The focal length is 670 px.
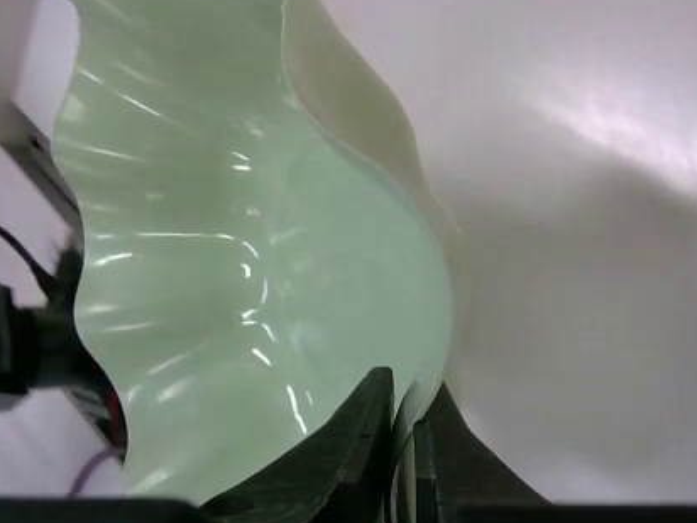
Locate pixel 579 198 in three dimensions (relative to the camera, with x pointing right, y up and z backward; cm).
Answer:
(9.8, 2.7, -27.5)

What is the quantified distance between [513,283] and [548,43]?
107mm

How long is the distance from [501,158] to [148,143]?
0.507 ft

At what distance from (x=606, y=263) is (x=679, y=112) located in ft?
0.214

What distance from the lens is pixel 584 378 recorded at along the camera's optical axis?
26.9cm

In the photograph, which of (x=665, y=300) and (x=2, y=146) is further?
(x=2, y=146)

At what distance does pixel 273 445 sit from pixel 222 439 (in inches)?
0.71

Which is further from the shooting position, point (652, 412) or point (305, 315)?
point (652, 412)

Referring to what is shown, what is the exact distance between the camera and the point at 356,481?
0.268ft

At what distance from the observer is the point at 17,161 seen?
2.187ft

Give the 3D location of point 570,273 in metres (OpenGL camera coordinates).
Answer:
(0.095, -0.005, -0.276)

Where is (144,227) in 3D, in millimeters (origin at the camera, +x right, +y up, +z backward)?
(-68, 11, -233)

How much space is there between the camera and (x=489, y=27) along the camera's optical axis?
1.019 feet

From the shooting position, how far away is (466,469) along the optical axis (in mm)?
84

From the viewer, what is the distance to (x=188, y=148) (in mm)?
227

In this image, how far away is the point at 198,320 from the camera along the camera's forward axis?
9.11 inches

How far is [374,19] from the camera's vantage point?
0.362 metres

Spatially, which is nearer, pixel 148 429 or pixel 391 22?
pixel 148 429

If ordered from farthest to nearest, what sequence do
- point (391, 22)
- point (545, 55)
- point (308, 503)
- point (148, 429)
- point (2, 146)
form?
point (2, 146)
point (391, 22)
point (545, 55)
point (148, 429)
point (308, 503)

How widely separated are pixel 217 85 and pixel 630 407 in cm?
19.5

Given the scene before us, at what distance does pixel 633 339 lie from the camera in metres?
0.256

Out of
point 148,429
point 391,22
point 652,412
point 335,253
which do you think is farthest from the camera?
point 391,22

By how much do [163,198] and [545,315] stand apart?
0.162 m
